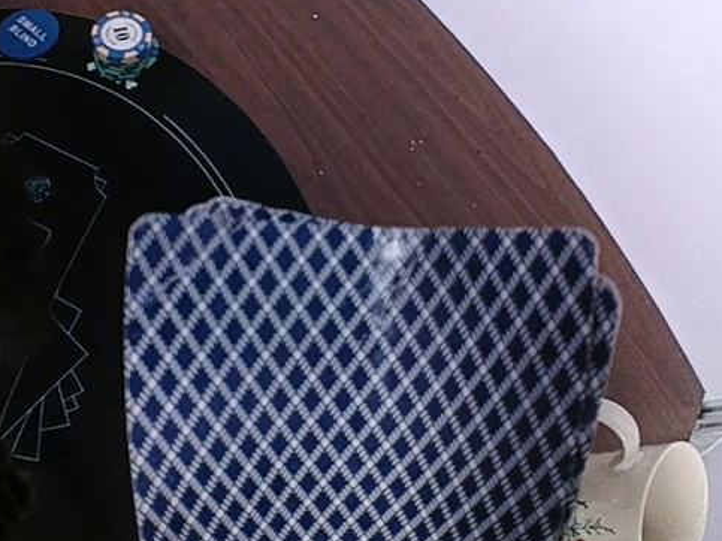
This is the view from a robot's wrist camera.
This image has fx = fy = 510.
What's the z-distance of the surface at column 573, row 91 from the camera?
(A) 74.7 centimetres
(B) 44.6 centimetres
B
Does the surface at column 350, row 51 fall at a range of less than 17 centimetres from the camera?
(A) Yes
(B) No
B
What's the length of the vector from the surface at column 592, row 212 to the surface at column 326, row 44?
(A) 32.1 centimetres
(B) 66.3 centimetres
A
